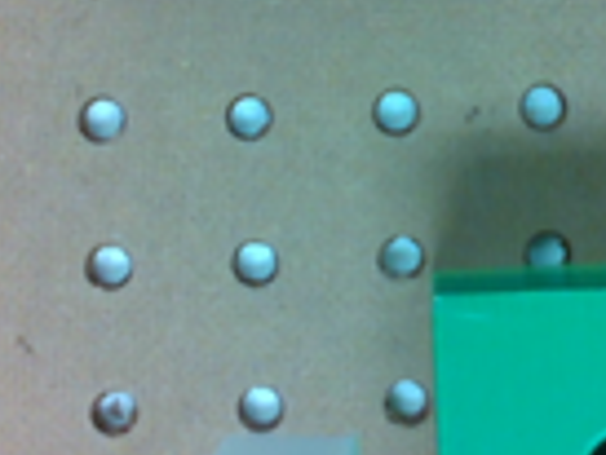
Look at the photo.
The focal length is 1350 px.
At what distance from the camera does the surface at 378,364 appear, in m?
approx. 0.231 m
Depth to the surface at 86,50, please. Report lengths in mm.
approx. 230 mm
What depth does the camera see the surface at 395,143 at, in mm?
approx. 227 mm
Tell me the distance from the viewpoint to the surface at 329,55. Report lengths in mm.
approx. 226 mm
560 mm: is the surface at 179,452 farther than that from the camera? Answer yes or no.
no
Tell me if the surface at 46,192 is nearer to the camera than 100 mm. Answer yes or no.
no
